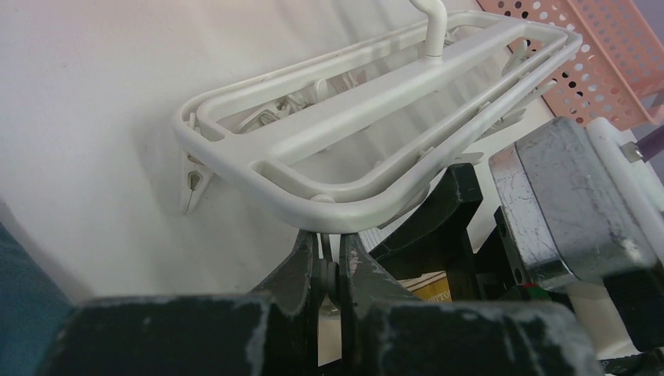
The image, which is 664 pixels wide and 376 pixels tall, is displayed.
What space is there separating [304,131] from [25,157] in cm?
14.8

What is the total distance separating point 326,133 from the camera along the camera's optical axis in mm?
171

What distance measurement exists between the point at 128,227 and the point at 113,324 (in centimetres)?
18.2

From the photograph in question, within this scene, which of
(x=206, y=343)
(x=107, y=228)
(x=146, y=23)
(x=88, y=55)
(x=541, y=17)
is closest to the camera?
(x=206, y=343)

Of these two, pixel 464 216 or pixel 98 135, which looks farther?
pixel 98 135

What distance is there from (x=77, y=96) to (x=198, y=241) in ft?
0.359

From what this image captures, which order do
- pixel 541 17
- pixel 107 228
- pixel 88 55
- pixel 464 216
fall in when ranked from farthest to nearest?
pixel 541 17, pixel 88 55, pixel 107 228, pixel 464 216

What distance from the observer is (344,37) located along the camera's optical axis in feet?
1.023

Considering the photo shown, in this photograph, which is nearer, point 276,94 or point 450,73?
point 276,94

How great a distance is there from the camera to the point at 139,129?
8.07 inches

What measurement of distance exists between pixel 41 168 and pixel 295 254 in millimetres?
163

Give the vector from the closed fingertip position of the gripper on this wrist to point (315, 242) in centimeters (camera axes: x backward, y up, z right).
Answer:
(3.2, 0.0, -0.6)

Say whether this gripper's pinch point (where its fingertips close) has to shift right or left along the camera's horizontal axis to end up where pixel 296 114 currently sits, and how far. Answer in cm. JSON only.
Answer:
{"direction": "left", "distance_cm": 1.9}

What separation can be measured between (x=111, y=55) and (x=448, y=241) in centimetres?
23.2

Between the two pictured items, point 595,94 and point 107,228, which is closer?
point 107,228

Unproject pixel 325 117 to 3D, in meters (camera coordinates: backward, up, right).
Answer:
(-0.174, 0.037, -0.006)

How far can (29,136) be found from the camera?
178mm

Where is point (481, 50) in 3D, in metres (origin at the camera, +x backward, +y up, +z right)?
(-0.258, 0.106, 0.110)

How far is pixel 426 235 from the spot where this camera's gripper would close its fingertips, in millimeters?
52

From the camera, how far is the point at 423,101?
1.086 feet

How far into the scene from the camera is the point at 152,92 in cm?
21.6

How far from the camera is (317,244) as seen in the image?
0.380 feet

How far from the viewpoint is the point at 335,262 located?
4.19 inches

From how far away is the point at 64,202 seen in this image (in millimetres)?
177

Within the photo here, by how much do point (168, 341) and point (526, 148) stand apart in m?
0.096

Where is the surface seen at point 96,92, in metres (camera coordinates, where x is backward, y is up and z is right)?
(-0.200, 0.058, -0.144)

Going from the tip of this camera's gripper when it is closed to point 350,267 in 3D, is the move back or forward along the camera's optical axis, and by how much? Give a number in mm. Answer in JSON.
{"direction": "back", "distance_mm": 55}
